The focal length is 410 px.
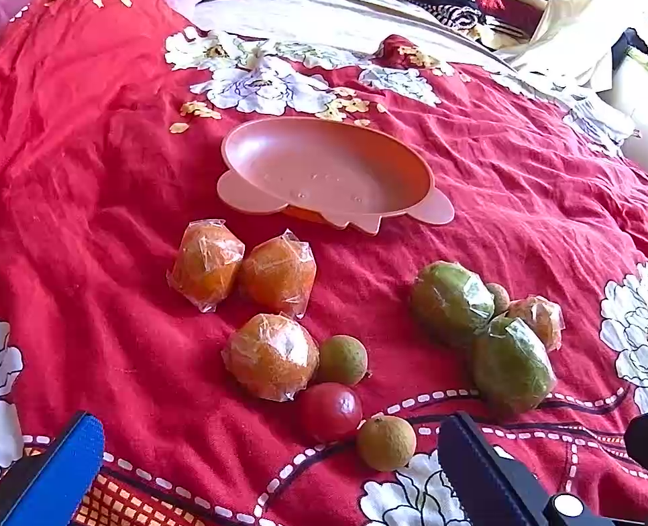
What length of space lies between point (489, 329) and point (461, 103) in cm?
40.2

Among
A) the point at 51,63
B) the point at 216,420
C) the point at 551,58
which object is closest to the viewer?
the point at 216,420

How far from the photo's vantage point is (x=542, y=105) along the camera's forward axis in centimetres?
59.1

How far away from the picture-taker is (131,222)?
0.25 m

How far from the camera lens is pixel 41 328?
17.2 centimetres

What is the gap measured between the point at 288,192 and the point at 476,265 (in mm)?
142

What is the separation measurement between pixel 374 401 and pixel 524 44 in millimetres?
1890

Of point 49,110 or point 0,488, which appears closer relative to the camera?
point 0,488

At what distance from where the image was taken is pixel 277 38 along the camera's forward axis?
65.2 cm

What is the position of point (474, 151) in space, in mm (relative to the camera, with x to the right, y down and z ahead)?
(156, -115, 395)

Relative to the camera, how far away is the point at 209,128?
12.98 inches

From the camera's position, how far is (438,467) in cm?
17.3

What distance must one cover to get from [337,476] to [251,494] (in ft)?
0.13

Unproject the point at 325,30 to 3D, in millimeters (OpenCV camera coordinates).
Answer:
(18, -482, 760)

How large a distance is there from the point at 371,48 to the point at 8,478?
31.30 inches

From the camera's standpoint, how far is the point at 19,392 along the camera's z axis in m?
0.15

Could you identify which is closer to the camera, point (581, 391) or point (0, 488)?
point (0, 488)

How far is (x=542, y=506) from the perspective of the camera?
0.07 m

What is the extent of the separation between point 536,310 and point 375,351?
10.4 cm

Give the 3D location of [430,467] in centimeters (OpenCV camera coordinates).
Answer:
(5.3, 9.4, 17.3)

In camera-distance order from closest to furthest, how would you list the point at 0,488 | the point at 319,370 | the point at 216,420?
the point at 0,488, the point at 216,420, the point at 319,370

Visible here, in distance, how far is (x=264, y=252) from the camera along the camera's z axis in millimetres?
217
